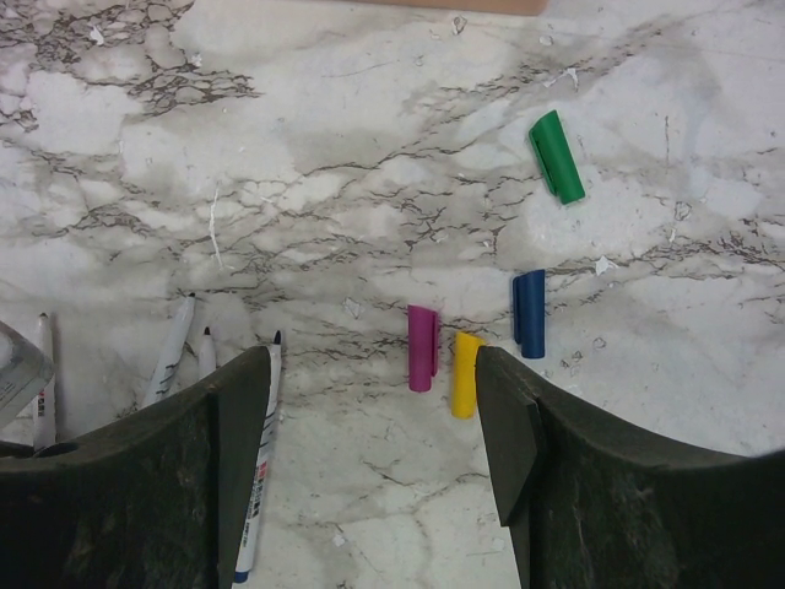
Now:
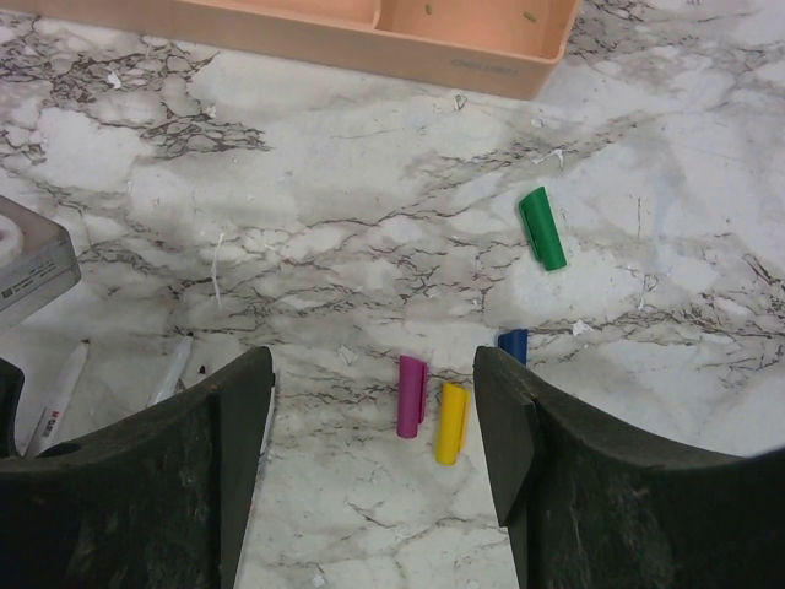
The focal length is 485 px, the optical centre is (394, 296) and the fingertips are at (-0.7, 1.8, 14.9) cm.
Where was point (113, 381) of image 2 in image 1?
[122, 347]
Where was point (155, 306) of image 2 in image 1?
[156, 268]
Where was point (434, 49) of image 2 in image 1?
out of view
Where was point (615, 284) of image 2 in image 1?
[641, 214]
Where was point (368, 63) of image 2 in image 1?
out of view
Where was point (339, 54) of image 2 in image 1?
out of view
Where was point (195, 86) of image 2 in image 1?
[178, 35]
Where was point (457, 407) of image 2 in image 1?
[471, 358]
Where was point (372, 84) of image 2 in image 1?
[362, 14]
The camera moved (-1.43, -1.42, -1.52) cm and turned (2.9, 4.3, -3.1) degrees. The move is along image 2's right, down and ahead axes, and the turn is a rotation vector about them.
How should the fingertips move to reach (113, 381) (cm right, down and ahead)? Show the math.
Same point in image 1: (122, 347)
Lens distortion: small
Without the rotation = (122, 347) rotated by (-2.9, -4.3, 3.1) degrees = (67, 358)
Shift in x = 67 - 113 = -46 px
Pixels from centre = 67 - 394 = -327 px
Depth = (focal length * move right - pixels from centre * move ahead) / shift = (485 * (-1.43) - (-327) * (-1.52)) / (-46) = (-693.55 - 497.04) / (-46) = -1190.59 / (-46) = 25.9 cm
Right of the camera ≈ -15.2 cm
Down from the camera ≈ 4.6 cm
From the fingertips = (right, down, depth) - fingertips = (-15.2, 4.6, 25.9) - (-0.7, 1.8, 14.9) = (-14.5, 2.8, 11.0) cm
Between the fingers? no
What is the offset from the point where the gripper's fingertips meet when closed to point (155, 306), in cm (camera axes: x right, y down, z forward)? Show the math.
Same point in image 1: (156, 268)
Lens distortion: small
Without the rotation = (156, 268) rotated by (-2.9, -4.3, 3.1) degrees = (111, 278)
Shift in x = 111 - 155 = -44 px
Pixels from centre = 111 - 394 = -283 px
Depth = (focal length * move right - pixels from centre * move ahead) / shift = (485 * (-1.43) - (-283) * (-1.52)) / (-44) = (-693.55 - 430.16) / (-44) = -1123.71 / (-44) = 25.5 cm
Right of the camera = (x - centre x) * depth / focal length = (155 - 394) * 25.5 / 485 = -12.6 cm
Down from the camera = (y - centre y) * depth / focal length = (306 - 296) * 25.5 / 485 = 0.5 cm
From the fingertips = (right, down, depth) - fingertips = (-12.6, 0.5, 25.5) - (-0.7, 1.8, 14.9) = (-11.9, -1.3, 10.6) cm
Between the fingers? no
